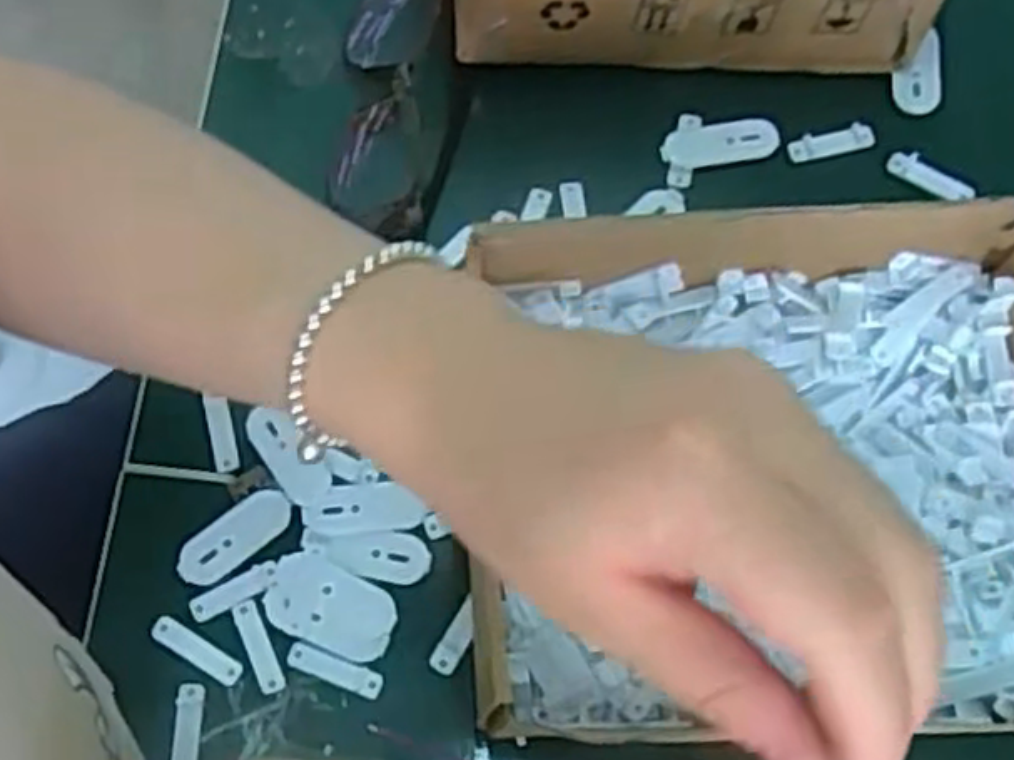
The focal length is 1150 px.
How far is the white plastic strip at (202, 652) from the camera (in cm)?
44.1
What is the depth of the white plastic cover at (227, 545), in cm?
45.9
